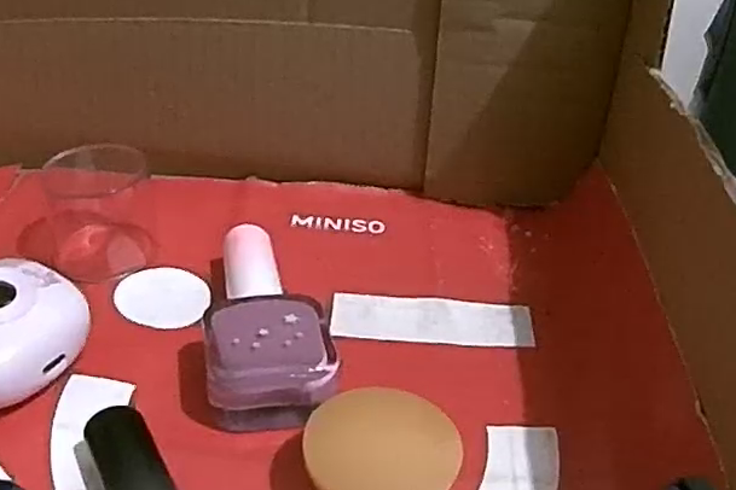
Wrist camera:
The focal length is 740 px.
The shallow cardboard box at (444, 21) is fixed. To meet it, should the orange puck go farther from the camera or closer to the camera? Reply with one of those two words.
Farther
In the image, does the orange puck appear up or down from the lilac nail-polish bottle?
Down
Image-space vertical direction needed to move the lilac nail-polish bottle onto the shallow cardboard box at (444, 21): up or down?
Up
